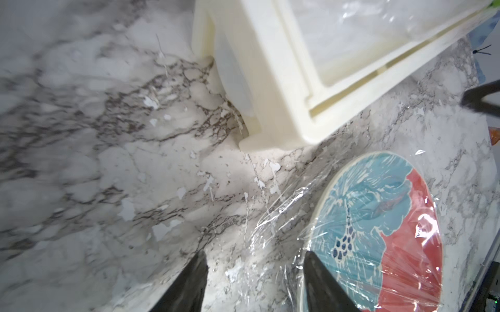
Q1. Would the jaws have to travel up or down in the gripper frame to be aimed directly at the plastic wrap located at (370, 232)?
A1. Down

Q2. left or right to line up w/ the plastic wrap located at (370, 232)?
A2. Right

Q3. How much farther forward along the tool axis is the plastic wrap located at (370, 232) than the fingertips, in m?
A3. 0.069m

